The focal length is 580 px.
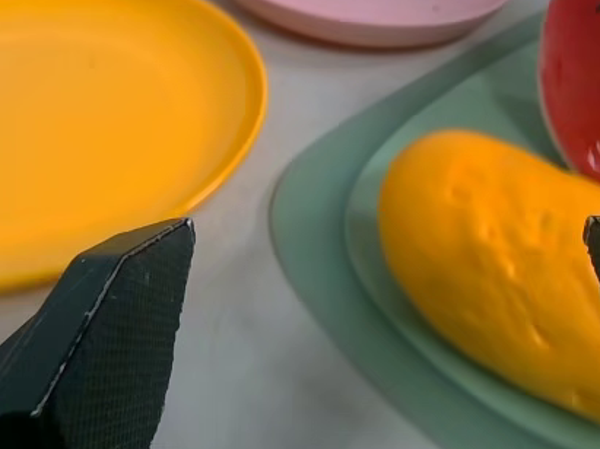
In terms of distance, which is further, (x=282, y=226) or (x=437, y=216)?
(x=282, y=226)

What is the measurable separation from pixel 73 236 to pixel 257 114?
7.8cm

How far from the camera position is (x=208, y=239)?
0.200m

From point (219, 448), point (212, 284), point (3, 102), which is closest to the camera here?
point (219, 448)

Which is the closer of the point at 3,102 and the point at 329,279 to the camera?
the point at 329,279

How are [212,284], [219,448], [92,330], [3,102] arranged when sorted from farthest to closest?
[3,102] > [212,284] > [219,448] > [92,330]

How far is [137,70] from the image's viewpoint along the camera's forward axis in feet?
0.836

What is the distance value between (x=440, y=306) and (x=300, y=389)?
4.6 centimetres

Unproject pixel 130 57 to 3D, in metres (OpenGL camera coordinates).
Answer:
(-0.076, 0.076, -0.260)

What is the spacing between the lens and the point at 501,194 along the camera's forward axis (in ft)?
0.495

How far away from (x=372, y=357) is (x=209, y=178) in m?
0.082

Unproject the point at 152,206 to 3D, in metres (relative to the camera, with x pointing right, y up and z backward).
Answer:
(-0.051, 0.007, -0.204)

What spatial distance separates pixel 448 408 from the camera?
16.3cm

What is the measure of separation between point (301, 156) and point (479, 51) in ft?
0.421

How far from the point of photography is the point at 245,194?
0.706ft

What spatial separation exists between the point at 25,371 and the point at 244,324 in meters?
0.119

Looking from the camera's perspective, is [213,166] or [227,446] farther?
[213,166]

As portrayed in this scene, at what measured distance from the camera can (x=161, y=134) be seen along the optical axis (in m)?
0.230

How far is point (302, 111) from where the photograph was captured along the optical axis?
0.249 m

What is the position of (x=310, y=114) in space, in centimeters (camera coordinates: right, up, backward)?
(0.5, 4.8, -24.7)

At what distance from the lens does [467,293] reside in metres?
0.152

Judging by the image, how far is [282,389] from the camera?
167 millimetres

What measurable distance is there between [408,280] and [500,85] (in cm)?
14.8
